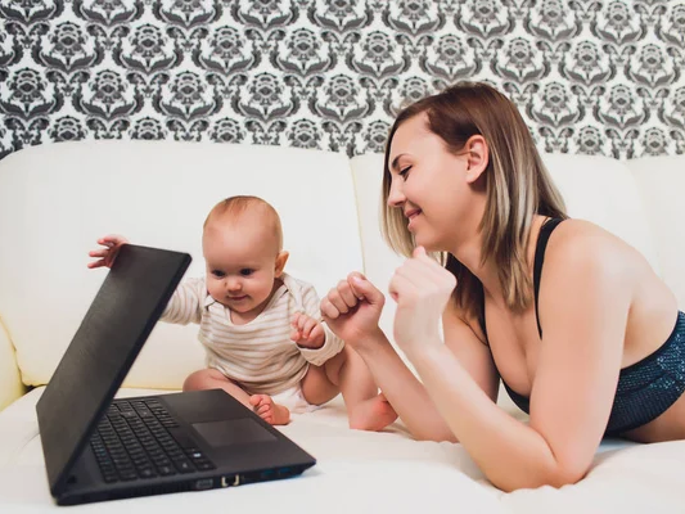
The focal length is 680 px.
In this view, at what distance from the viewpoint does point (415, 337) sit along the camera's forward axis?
88cm

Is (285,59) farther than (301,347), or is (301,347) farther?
(285,59)

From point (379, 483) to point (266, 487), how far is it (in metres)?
0.14

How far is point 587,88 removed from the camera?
2.21m

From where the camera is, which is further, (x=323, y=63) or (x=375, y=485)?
(x=323, y=63)

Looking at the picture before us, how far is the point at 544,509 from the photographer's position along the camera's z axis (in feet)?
2.65

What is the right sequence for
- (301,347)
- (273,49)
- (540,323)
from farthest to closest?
(273,49) → (301,347) → (540,323)

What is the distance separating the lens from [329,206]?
167 centimetres

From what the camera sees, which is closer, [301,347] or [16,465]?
[16,465]

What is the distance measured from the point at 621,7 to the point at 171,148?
1548 millimetres

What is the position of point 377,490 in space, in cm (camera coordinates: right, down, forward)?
(4, 28, 80)

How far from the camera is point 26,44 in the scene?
190 cm

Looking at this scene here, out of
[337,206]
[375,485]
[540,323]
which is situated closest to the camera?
[375,485]

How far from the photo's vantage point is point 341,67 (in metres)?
2.05

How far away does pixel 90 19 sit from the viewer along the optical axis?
1.93 m

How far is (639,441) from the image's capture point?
3.87 feet

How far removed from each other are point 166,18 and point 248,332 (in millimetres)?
1059

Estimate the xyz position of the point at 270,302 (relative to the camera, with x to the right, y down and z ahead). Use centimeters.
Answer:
(-15, 10, 145)

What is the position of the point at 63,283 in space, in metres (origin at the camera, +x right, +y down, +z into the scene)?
(-0.61, 0.06, 1.49)

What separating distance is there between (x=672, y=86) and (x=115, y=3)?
1784mm

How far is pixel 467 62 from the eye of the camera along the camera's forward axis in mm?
2131

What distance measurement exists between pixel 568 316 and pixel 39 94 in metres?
1.61

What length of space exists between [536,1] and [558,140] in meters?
0.45
